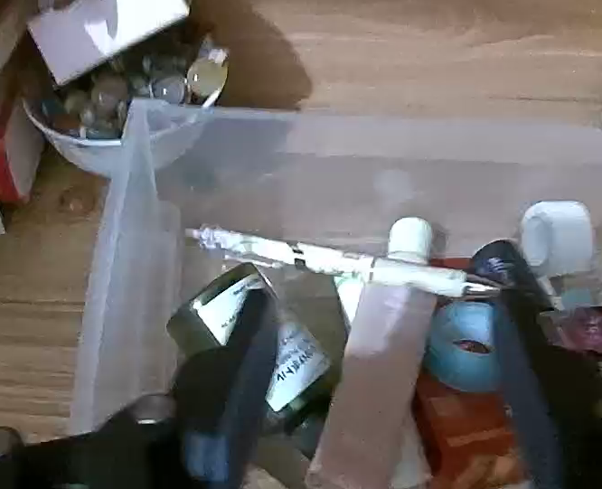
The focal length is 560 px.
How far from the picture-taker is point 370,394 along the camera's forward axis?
0.194 meters

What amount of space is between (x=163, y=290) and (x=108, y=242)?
0.225 ft

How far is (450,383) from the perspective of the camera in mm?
207

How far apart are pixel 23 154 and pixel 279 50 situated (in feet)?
0.548

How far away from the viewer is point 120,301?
17.3 centimetres

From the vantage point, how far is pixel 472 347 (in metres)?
0.208

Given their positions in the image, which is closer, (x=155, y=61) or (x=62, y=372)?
(x=62, y=372)

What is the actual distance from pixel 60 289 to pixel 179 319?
0.311 ft

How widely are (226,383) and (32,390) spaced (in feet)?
0.541

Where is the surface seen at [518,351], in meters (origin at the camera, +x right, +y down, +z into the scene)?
(0.041, 0.021, 0.099)

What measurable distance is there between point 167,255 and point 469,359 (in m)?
0.137

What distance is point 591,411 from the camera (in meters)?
0.076

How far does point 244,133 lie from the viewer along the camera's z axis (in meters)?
0.225

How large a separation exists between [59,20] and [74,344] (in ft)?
0.468

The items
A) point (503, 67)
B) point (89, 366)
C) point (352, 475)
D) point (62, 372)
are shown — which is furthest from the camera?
point (503, 67)

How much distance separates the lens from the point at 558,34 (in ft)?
1.113

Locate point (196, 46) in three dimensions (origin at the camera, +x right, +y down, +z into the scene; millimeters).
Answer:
(-56, -100, 272)

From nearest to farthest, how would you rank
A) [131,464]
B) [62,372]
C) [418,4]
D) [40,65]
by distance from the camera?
[131,464]
[62,372]
[40,65]
[418,4]

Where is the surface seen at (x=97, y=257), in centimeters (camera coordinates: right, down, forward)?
(-6.4, 0.5, 16.7)

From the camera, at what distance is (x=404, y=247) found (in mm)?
253

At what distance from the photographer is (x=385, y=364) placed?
20.6 centimetres

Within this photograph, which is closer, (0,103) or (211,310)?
(211,310)

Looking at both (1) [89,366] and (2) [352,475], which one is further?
(2) [352,475]
